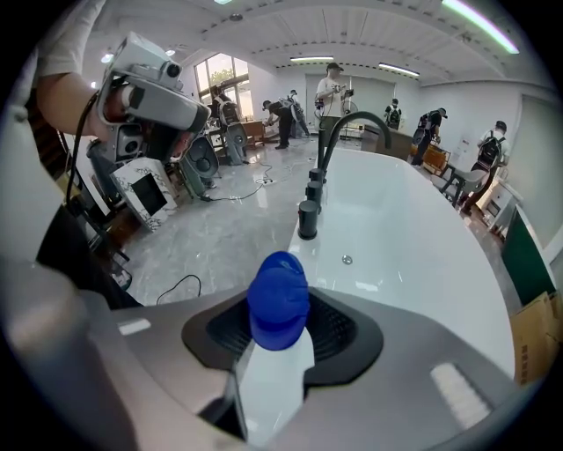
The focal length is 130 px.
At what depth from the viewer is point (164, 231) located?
1229 millimetres

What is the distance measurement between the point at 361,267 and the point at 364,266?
2.5 centimetres

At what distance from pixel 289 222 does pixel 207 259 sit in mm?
783

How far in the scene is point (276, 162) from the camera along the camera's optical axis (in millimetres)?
2493

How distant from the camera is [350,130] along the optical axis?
4584 millimetres

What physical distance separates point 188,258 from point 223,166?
232.4 cm

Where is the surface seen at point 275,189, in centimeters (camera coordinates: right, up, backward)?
(-10.6, 41.1, -168.4)

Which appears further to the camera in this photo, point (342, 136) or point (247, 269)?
point (342, 136)

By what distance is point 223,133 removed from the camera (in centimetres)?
211.6

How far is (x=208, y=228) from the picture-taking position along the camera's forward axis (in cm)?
122.5

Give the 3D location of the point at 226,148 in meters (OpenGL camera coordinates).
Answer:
(-1.168, 1.488, -2.375)

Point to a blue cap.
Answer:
(279, 299)

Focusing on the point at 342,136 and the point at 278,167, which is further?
the point at 342,136

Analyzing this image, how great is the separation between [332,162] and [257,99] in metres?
6.051

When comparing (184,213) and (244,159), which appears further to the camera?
(244,159)

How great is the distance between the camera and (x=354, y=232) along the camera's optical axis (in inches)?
36.19

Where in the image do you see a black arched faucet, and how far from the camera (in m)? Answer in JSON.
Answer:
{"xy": [335, 129], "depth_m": 0.370}

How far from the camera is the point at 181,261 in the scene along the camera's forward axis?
94.3 centimetres

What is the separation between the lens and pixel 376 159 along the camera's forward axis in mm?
903

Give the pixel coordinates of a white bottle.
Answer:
(274,366)
